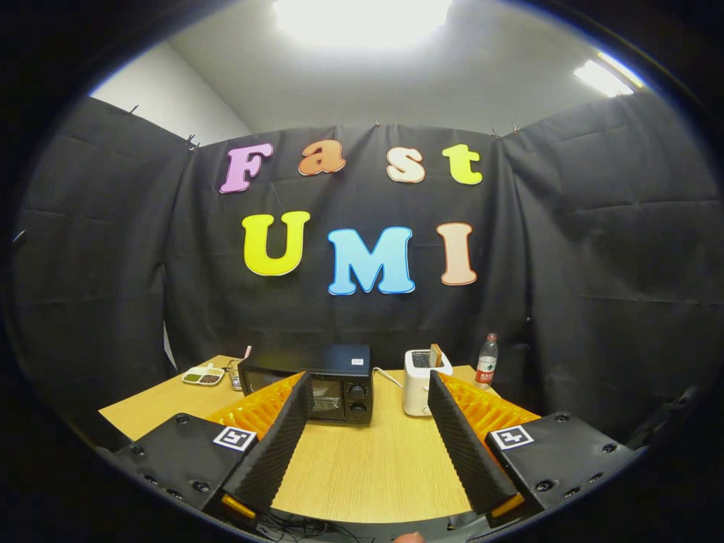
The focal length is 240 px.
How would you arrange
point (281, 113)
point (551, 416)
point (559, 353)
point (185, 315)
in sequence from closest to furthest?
1. point (551, 416)
2. point (559, 353)
3. point (185, 315)
4. point (281, 113)

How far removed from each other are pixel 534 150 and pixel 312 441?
4.848 ft

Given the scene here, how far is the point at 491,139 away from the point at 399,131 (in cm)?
53.1

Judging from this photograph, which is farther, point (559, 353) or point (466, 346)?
point (466, 346)

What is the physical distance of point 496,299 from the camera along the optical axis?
3.218ft

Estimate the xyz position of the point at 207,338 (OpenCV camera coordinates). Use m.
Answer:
(-0.774, 0.373, 0.986)

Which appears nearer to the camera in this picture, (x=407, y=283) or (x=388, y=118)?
(x=407, y=283)

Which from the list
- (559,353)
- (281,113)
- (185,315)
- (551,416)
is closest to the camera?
(551,416)

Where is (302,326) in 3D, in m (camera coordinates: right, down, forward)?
(-0.260, 0.268, 1.004)

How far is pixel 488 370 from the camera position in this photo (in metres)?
0.625

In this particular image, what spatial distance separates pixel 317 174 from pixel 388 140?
0.415m

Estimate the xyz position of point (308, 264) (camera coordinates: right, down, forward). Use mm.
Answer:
(-230, -35, 1021)

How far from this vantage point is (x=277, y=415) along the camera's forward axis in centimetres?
8.8

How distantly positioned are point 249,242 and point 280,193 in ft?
0.976

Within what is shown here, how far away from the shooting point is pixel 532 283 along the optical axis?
2.777 feet

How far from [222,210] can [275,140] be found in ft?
1.671

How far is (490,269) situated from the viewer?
0.998 meters

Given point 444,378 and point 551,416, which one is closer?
point 551,416

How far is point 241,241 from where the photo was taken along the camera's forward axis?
1022mm

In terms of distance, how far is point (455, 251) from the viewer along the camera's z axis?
1.024 meters

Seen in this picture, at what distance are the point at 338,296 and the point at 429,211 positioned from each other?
0.587 meters

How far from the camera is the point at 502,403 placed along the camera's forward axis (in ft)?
0.288

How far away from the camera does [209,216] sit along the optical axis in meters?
1.023
